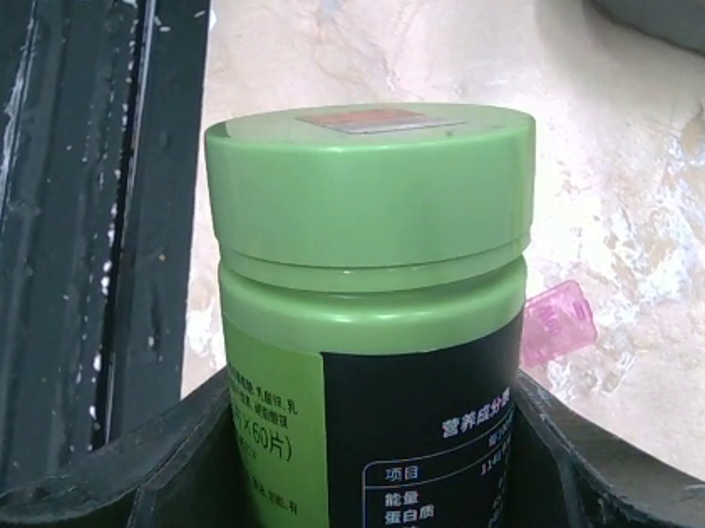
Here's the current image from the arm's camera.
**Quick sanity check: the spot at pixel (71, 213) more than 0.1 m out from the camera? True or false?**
True

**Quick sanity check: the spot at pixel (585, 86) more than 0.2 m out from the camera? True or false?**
True

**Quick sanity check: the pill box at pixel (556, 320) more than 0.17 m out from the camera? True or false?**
True

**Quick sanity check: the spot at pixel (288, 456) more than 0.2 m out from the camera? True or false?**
False

